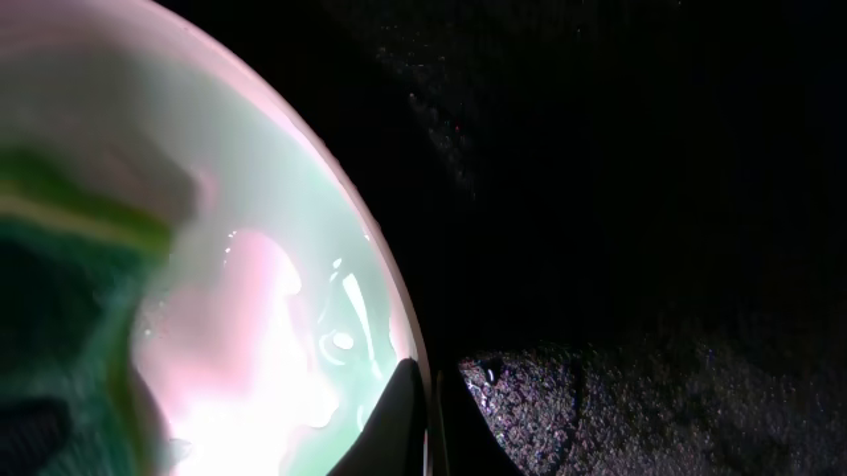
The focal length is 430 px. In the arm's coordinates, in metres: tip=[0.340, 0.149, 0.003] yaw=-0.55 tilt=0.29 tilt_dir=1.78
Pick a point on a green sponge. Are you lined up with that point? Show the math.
Green sponge: pixel (84, 245)
Spot straight below the gripper: (429, 365)
Gap right in the picture: about -0.097 m
Gap up in the picture: about 0.026 m
Picture right, in the arm's axes = (cos(yaw), sin(yaw)) = (cos(-0.55), sin(-0.55)) = (0.853, -0.523)
Picture up, in the arm's axes = (-sin(yaw), cos(yaw)) = (0.523, 0.853)
Move = gap right * picture right + gap up * picture up = -0.097 * (0.853, -0.523) + 0.026 * (0.523, 0.853) = (-0.069, 0.073) m
Target = tip + move = (0.340, 0.149) + (-0.069, 0.073) = (0.271, 0.222) m
Length of the move = sqrt((-0.069)^2 + 0.073^2) = 0.100 m
Lined up (within 0.02 m)? 0.100 >= 0.02, so no
